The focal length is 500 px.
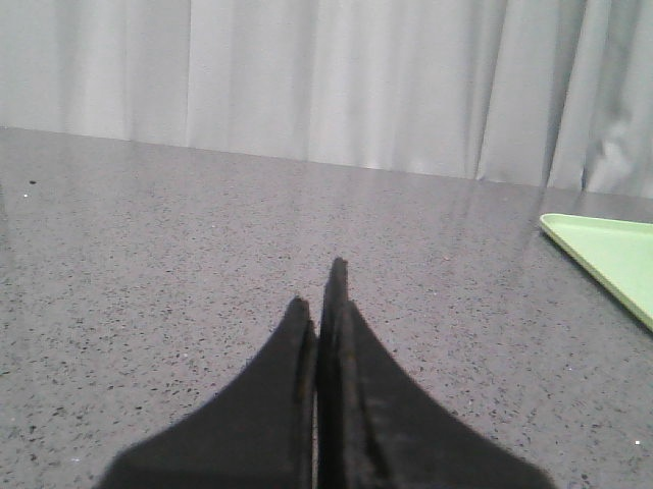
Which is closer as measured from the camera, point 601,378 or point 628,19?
point 601,378

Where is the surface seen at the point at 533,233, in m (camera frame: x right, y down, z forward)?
(0.218, 0.013, 0.533)

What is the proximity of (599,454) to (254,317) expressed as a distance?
197 millimetres

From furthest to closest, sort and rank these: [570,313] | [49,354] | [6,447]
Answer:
[570,313]
[49,354]
[6,447]

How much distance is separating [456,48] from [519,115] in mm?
132

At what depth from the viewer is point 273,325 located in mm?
309

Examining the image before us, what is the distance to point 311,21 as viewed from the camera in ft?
2.253

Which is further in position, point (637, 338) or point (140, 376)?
point (637, 338)

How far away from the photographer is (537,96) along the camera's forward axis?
2.326 ft

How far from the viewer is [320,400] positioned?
10.5cm

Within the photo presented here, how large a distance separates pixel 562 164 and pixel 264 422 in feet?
2.545

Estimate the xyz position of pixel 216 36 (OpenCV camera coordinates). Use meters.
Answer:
(-0.153, -0.257, 0.694)

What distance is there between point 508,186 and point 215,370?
59.0 cm

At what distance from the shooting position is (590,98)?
71.1 centimetres

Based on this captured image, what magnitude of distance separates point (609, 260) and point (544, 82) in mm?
326

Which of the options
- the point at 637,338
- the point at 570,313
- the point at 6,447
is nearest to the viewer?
the point at 6,447

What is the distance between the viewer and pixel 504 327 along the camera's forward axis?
0.338 m

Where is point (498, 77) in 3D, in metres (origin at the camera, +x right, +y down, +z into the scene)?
(0.237, -0.200, 0.697)

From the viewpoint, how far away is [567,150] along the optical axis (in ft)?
2.424

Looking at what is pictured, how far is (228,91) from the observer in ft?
2.362

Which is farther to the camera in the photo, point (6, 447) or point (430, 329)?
point (430, 329)

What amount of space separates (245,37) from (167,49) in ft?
0.362

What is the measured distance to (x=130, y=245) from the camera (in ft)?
1.318
